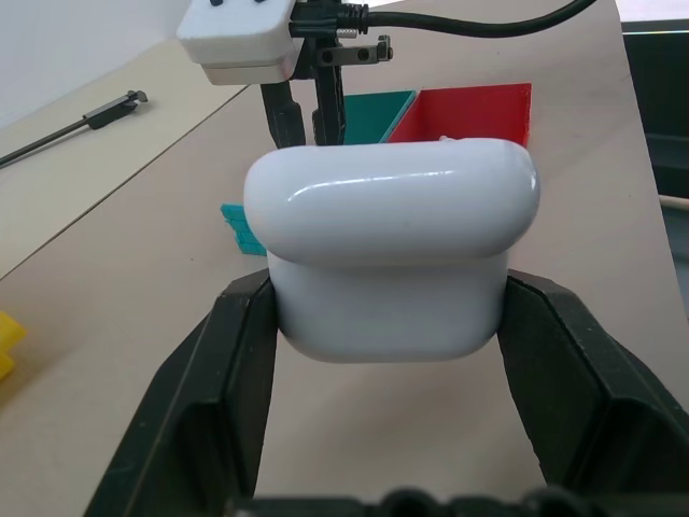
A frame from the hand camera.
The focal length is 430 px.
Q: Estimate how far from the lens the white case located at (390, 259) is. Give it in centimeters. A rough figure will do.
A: 7 cm
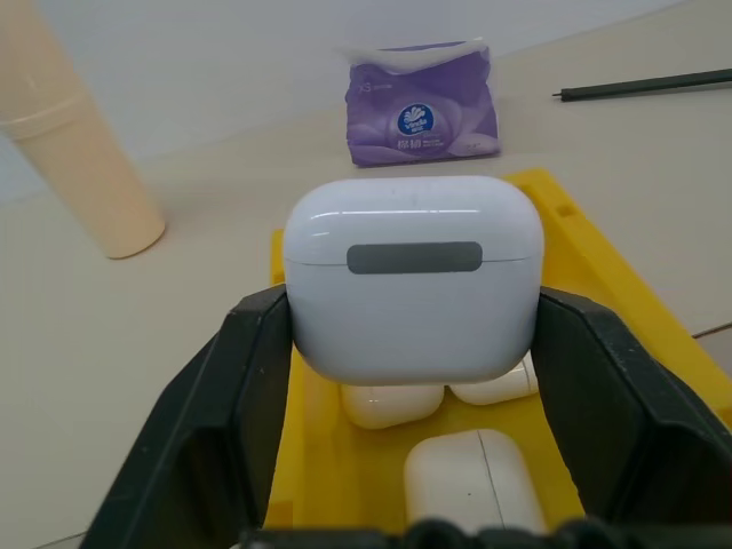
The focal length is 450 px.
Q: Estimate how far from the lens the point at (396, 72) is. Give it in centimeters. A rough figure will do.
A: 32 cm
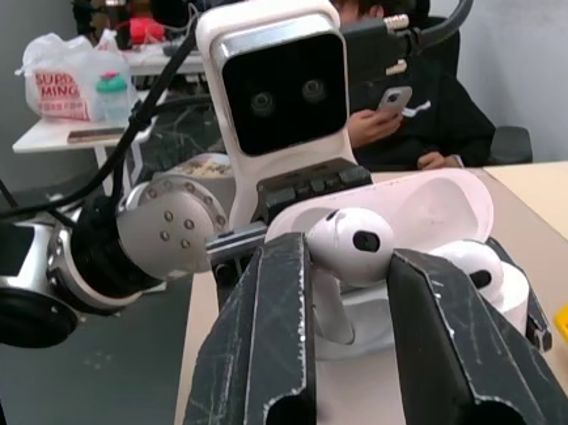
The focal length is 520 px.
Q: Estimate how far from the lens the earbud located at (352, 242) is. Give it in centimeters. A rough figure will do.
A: 10 cm
